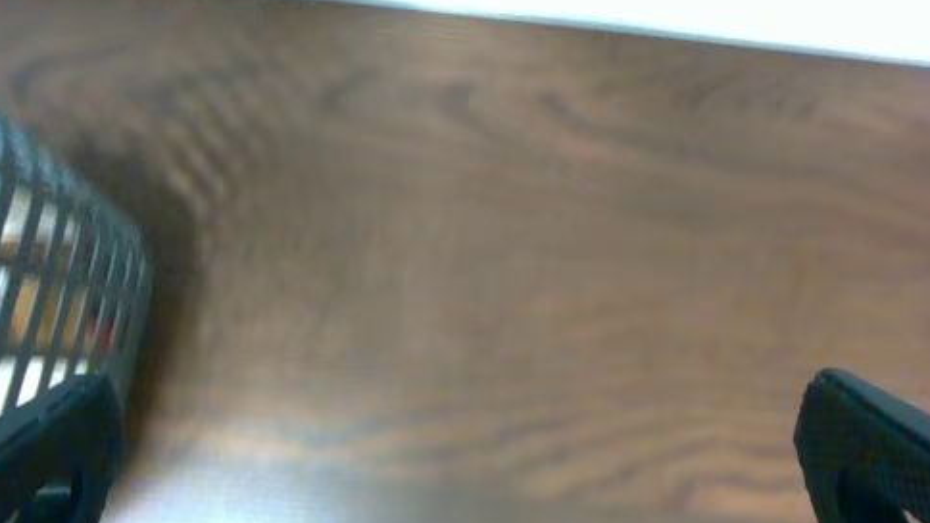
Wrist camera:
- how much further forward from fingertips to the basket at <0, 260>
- 0.143 m
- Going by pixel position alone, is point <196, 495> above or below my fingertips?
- below
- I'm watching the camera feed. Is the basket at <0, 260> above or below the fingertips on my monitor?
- above
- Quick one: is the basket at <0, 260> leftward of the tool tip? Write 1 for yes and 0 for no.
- 1
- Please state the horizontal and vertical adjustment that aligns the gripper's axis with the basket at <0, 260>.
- 0.187 m to the left, 0.055 m down
